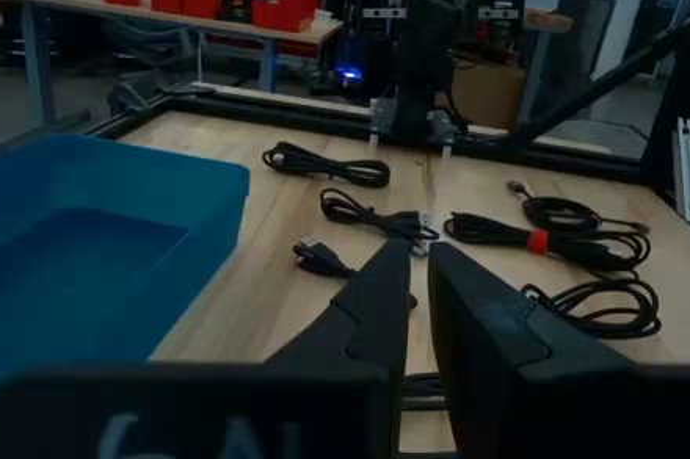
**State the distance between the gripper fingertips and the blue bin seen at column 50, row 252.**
about 39.8 centimetres

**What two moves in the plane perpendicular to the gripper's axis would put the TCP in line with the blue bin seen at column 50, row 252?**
left by 27.2 centimetres, then down by 13.4 centimetres

